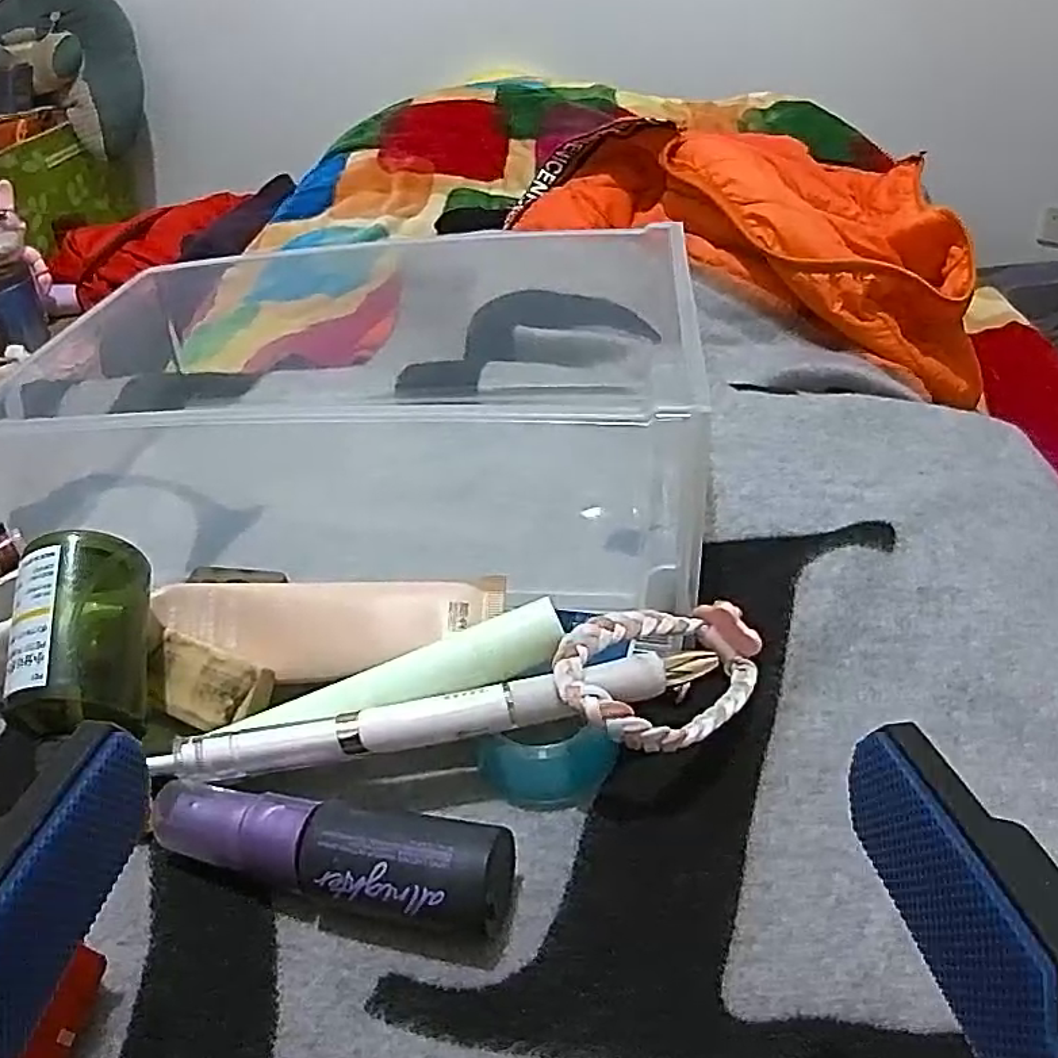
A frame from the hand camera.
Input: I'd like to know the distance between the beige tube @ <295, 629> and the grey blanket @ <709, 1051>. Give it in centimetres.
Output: ~15.8 centimetres
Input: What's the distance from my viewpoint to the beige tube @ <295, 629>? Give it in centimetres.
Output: ~23.5 centimetres
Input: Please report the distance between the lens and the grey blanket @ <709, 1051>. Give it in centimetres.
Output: ~14.1 centimetres
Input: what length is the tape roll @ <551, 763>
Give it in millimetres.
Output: ~34 millimetres
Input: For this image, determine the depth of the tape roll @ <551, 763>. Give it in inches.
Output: ~7.7 inches
